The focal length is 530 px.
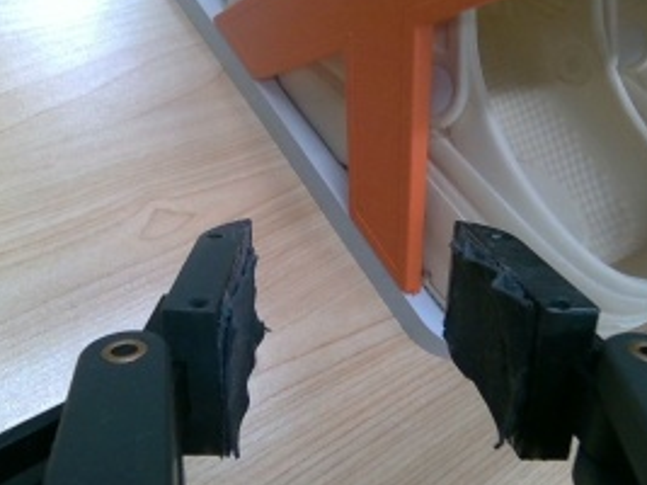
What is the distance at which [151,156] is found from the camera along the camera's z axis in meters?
0.198

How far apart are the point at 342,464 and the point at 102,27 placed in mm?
199

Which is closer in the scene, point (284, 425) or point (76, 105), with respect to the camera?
point (284, 425)

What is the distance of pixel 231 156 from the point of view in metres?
0.211

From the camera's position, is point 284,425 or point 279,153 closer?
point 284,425

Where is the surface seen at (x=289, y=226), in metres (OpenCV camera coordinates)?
(-0.013, -0.006, 0.203)

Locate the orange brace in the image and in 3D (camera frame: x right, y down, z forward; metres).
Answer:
(386, 137), at (0.020, -0.034, 0.169)

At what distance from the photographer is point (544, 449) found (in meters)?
0.081

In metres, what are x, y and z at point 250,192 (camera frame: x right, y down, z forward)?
(-0.029, -0.019, 0.205)

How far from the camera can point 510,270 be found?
87 mm

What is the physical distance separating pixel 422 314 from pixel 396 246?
0.089 ft

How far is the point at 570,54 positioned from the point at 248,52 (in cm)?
12.6

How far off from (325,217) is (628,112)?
11.6 cm

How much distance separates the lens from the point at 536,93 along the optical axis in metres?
0.214

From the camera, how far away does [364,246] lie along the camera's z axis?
20.0 centimetres

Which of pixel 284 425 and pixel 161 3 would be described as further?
pixel 161 3

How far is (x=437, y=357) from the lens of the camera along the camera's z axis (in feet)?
0.642

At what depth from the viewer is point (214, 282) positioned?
0.276 feet
